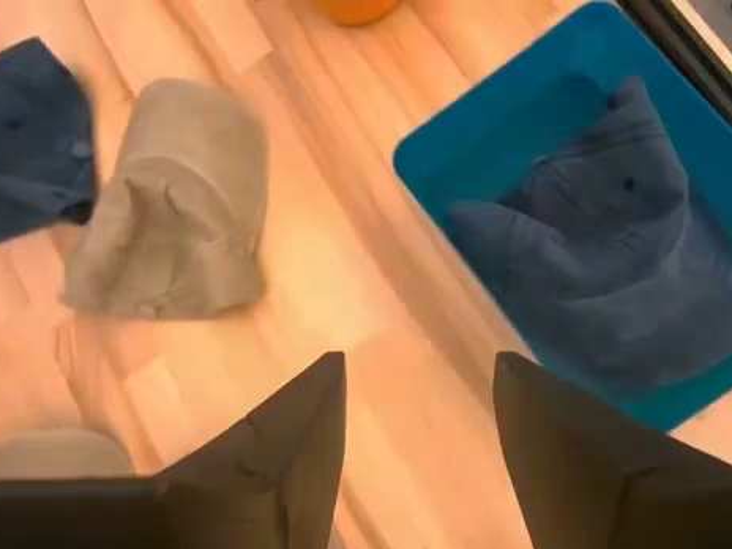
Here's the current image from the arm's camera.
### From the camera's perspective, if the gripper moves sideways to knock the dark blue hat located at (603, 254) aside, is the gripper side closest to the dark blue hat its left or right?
right

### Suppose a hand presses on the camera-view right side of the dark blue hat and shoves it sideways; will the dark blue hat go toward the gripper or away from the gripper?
toward the gripper

